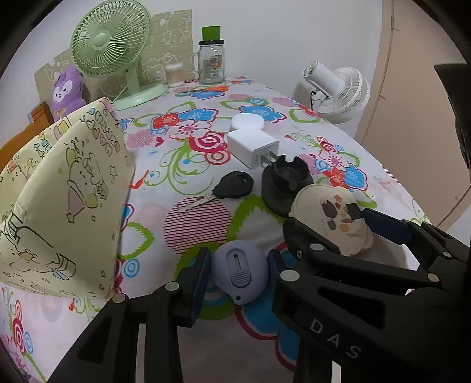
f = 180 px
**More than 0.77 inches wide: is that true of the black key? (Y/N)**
Y

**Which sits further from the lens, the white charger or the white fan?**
It's the white fan.

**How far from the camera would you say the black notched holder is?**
Depth: 6.2 inches.

